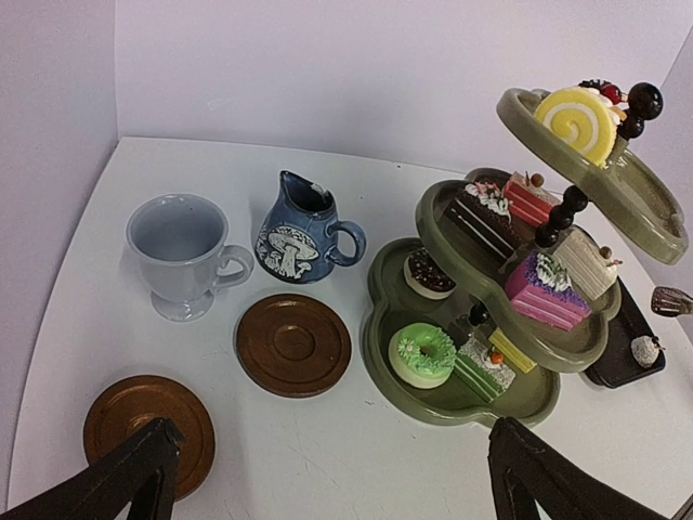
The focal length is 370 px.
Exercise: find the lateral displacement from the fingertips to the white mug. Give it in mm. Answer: 148 mm left.
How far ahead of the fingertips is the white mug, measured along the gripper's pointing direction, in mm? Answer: ~238 mm.
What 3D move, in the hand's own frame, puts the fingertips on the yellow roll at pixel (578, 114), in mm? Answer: 170 mm right, 87 mm up and 167 mm forward.
